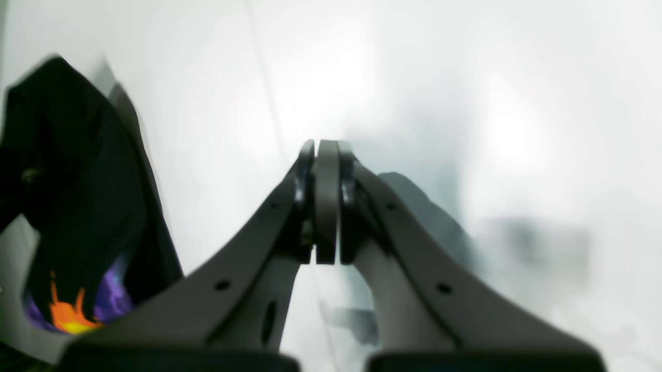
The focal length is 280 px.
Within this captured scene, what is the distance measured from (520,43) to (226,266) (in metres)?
0.151

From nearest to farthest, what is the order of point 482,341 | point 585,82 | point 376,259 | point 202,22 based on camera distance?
1. point 482,341
2. point 376,259
3. point 585,82
4. point 202,22

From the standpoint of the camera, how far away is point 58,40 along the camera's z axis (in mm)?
289

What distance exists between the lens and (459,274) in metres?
0.063

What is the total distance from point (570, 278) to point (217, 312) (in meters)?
0.151

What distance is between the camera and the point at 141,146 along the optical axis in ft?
0.804

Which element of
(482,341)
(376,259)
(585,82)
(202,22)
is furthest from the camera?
(202,22)

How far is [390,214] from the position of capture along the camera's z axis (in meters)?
0.082

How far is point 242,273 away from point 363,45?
14.1 cm

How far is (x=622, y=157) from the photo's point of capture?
11.6cm

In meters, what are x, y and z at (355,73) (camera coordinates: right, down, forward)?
(0.013, -0.064, 0.161)

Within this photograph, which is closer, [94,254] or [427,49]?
[427,49]

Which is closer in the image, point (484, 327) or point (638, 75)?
point (484, 327)

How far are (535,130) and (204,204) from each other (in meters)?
0.216

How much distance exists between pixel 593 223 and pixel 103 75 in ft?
1.227

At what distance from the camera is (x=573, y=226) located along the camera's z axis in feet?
0.411

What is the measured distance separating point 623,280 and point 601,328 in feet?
0.079

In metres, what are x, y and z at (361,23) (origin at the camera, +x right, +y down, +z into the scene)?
(0.016, -0.090, 0.157)

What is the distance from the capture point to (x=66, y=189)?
262 millimetres

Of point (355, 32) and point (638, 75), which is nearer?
point (638, 75)

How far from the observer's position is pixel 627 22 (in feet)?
0.366

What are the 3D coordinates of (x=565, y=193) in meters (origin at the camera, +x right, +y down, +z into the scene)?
(0.104, 0.003, 0.125)

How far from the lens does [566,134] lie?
0.404 ft
